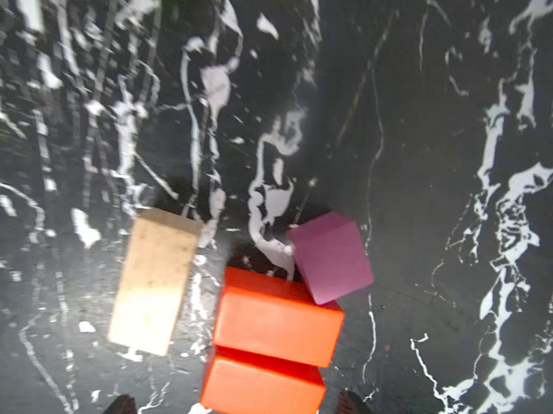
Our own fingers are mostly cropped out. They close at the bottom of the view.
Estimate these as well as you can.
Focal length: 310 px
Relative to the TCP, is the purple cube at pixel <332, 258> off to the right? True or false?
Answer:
true
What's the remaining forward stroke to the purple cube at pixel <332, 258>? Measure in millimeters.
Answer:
That'd be 57 mm.
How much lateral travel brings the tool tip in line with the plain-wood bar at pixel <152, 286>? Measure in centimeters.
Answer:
Around 4.6 cm to the left.
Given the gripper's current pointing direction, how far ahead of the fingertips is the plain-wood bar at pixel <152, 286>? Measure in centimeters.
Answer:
5.3 cm.
